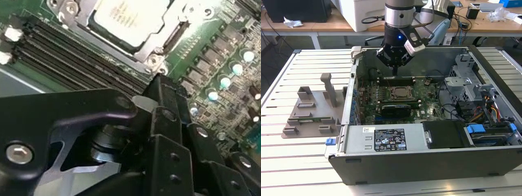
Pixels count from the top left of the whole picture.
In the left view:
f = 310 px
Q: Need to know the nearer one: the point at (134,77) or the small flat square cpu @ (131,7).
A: The small flat square cpu @ (131,7) sits closer.
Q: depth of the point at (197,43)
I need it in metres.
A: The depth is 0.234 m.
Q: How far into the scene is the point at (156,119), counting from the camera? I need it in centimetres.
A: Depth: 11.7 cm.
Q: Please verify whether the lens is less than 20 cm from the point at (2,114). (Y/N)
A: Y
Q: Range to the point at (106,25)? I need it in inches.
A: Somewhere near 8.7 in.
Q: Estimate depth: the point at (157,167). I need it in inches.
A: 3.4 in from the camera.
